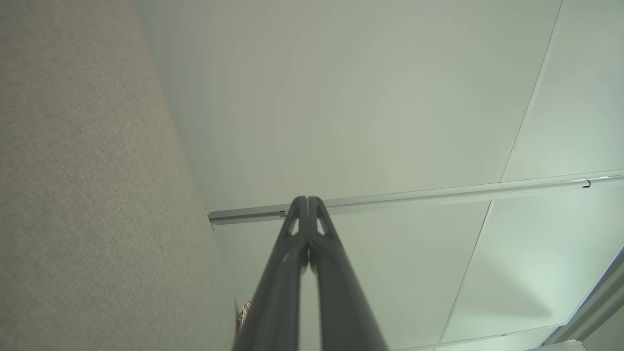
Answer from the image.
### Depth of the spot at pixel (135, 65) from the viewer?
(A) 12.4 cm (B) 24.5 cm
B

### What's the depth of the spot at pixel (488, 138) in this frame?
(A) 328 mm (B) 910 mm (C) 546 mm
C

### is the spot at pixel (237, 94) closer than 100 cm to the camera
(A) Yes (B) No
A

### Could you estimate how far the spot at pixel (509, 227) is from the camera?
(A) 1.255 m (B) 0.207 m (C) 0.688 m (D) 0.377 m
C

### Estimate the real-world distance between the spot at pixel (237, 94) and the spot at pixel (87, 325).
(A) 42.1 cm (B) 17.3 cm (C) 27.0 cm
A

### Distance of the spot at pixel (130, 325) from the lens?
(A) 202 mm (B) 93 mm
A

